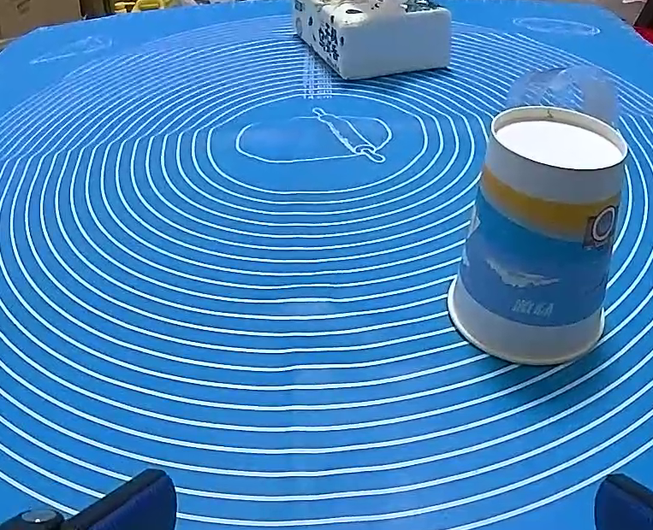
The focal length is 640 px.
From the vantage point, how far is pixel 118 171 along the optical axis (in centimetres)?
37.7

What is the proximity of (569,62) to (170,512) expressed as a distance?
0.50 metres

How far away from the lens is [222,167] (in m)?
0.37

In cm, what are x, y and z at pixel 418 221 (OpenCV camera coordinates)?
(4.6, -2.2, 32.1)

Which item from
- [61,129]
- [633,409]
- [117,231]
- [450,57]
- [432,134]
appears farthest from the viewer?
[450,57]

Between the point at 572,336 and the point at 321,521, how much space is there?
0.393ft

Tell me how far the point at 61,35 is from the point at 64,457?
551mm

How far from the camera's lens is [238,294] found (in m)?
0.28

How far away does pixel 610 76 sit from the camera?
1.578 feet

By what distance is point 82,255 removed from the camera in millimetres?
313

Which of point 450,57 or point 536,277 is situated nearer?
point 536,277

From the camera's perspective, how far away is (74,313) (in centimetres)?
27.9

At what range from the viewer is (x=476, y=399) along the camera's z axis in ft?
0.76

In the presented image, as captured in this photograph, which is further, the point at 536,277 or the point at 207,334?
the point at 207,334

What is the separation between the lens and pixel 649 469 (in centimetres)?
20.0

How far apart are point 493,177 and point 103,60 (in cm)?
44.5

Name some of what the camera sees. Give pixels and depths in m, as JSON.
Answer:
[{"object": "blue mat", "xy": [252, 297], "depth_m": 0.281}, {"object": "tissue box", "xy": [372, 32], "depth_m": 0.441}]

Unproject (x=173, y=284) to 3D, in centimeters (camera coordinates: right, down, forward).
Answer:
(-7.1, 0.8, 29.2)
